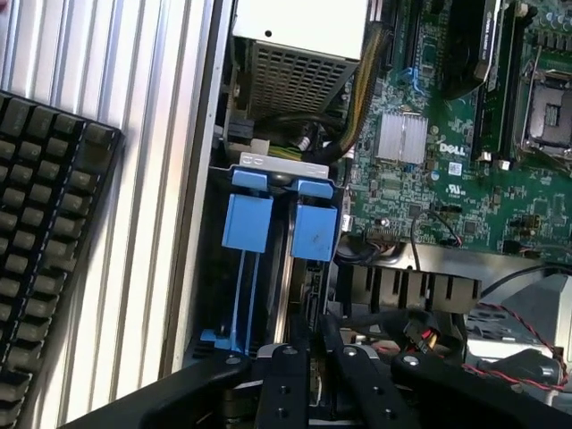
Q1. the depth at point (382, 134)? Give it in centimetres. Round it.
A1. I'd estimate 32 centimetres.

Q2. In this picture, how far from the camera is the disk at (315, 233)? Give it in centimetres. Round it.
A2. That's 18 centimetres.

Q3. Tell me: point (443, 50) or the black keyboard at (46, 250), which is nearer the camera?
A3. I'd say the black keyboard at (46, 250).

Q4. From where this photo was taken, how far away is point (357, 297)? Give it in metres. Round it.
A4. Maybe 0.24 metres.

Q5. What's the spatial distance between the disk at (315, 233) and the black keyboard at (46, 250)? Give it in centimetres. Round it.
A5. The distance is about 23 centimetres.

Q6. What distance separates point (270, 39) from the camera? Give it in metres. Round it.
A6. Approximately 0.16 metres.

